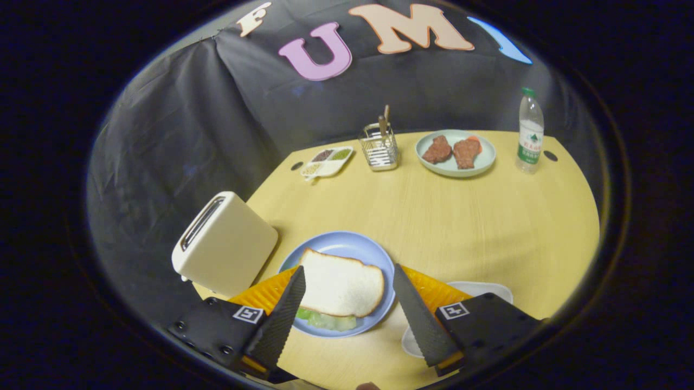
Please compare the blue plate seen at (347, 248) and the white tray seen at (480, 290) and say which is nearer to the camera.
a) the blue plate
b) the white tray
b

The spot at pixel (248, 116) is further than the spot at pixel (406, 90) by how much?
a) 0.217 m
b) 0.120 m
a

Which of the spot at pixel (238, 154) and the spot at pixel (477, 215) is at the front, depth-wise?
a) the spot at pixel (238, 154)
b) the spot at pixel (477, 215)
b

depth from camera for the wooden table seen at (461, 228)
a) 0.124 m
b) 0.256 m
b

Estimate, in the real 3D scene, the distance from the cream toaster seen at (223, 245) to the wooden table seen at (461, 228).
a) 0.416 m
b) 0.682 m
a

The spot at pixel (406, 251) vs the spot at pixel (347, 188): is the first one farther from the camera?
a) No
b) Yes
a

